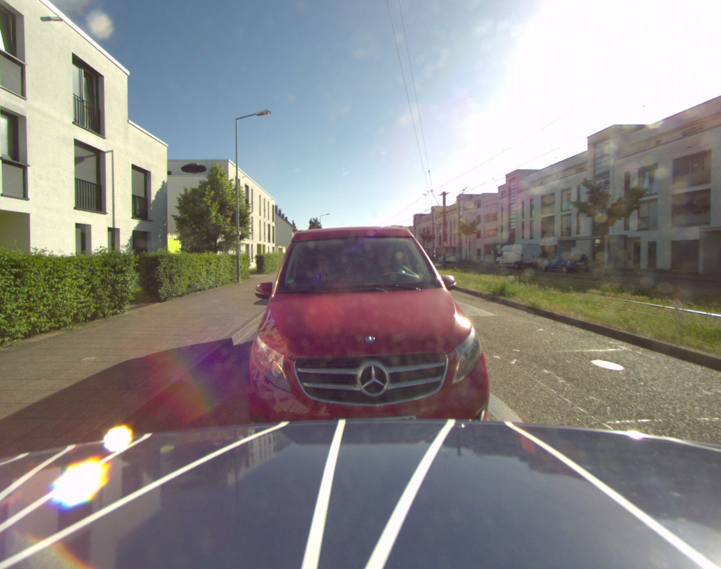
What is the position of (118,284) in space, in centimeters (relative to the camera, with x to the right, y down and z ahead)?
(-556, 0, 708)

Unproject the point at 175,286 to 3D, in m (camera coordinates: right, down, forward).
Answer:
(-5.93, 0.05, 9.99)

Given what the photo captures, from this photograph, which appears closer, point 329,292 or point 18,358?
point 329,292

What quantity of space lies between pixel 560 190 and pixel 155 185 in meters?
40.1

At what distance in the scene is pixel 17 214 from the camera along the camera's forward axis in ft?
26.9

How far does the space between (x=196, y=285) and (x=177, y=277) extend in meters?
1.42

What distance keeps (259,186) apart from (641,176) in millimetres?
35317

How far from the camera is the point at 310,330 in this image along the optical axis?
2498 millimetres

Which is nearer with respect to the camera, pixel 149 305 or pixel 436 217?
pixel 149 305

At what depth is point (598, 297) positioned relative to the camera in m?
12.1

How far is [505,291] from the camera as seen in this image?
10.3 m

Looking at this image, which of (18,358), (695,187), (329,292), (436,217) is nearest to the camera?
(329,292)

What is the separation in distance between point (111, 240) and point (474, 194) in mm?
62662

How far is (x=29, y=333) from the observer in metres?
5.29

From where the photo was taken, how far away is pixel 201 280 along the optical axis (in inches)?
472

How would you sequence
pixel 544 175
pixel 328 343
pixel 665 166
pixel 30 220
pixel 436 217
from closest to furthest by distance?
1. pixel 328 343
2. pixel 30 220
3. pixel 665 166
4. pixel 544 175
5. pixel 436 217

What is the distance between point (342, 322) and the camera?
2.61 meters

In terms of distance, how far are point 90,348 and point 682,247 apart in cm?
3485

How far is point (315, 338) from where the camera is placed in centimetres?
242

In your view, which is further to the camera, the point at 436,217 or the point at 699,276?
the point at 436,217

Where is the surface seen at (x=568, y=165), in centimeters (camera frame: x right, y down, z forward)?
(2375, -1376, 3779)

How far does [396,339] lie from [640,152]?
3611 centimetres

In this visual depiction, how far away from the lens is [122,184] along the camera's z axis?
12265mm
